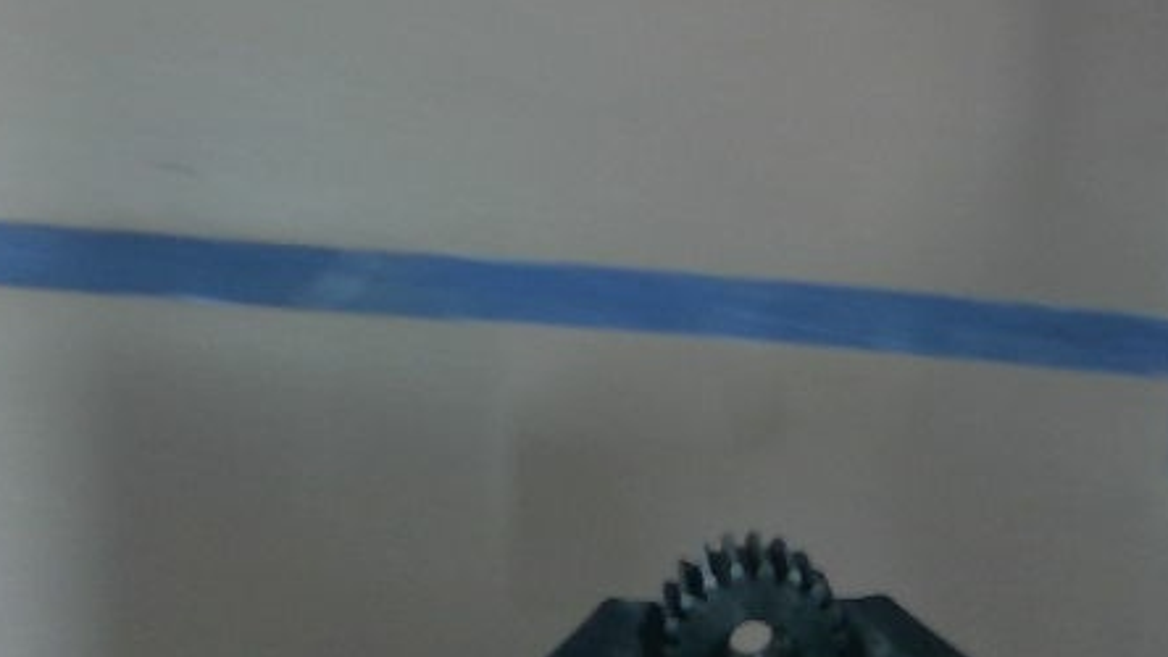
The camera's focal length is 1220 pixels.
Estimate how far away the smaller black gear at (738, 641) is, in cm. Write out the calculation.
True span ≈ 2.1 cm
Edge pixels: (663, 646), (847, 635)
Apparent span = √((847 − 663)² + (646 − 635)²) = 184 px
Distance = focal length × true span / apparent span = 1220 × 2.1 / 184 = 13.9 cm
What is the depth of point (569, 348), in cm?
19.4
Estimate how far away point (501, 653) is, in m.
0.198
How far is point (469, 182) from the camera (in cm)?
19.1
